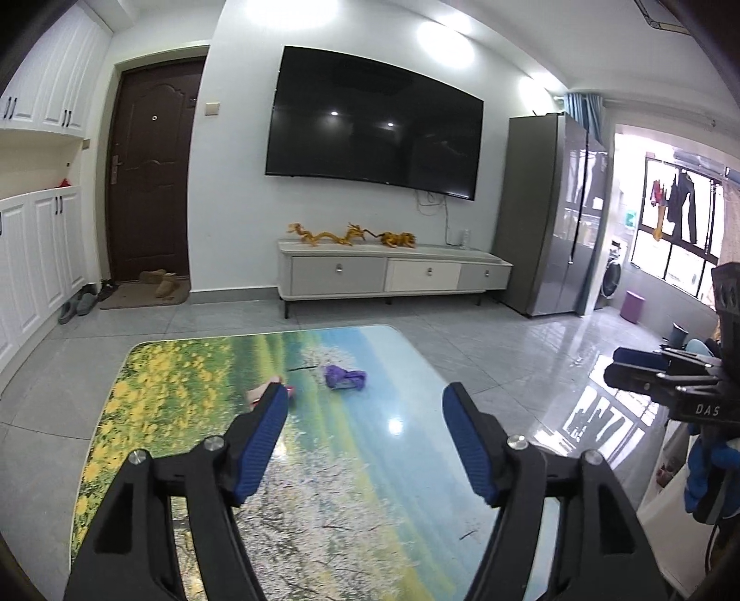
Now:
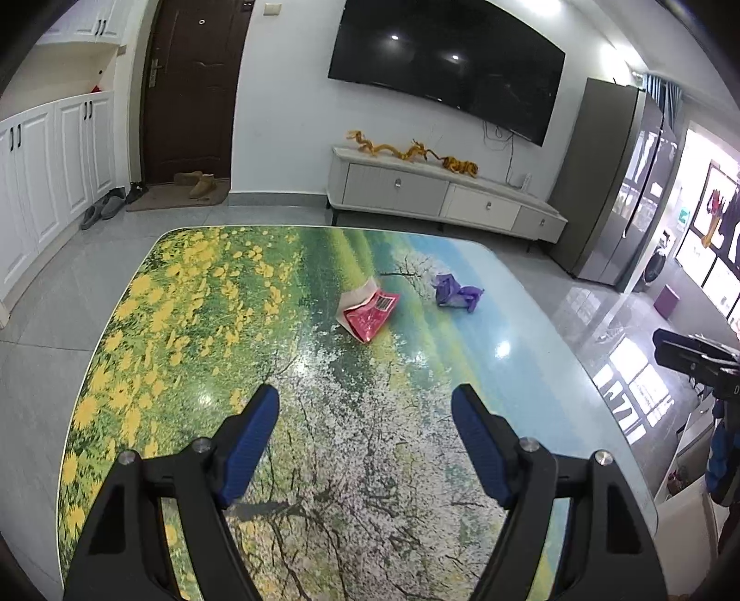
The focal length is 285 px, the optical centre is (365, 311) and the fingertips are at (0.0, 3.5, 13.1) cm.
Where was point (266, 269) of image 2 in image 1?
[206, 375]
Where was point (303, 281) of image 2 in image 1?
[231, 382]
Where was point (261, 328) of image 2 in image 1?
[201, 418]
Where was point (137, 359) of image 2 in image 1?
[124, 439]
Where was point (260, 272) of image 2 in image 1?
[202, 377]
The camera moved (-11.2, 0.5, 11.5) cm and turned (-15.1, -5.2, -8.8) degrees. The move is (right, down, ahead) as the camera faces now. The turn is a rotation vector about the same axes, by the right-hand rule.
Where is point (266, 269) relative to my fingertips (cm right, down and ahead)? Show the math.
In image 1: (206, 375)
Lens distortion: too large to triangulate
Depth ≈ 33.2 cm
Right of the camera ≈ -12.2 cm
Down from the camera ≈ -5.2 cm
Offset = (right, down, depth) - fingertips = (-12.2, -5.2, 33.2) - (0.0, 3.5, 13.1) = (-12.2, -8.7, 20.1) cm
Would closing now pinch that exact spot? no
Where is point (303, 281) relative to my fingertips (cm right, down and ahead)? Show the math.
In image 1: (231, 382)
Lens distortion: too large to triangulate
Depth ≈ 32.8 cm
Right of the camera ≈ -7.3 cm
Down from the camera ≈ -3.5 cm
Offset = (right, down, depth) - fingertips = (-7.3, -3.5, 32.8) - (0.0, 3.5, 13.1) = (-7.3, -7.0, 19.7) cm
Would closing now pinch that exact spot? no
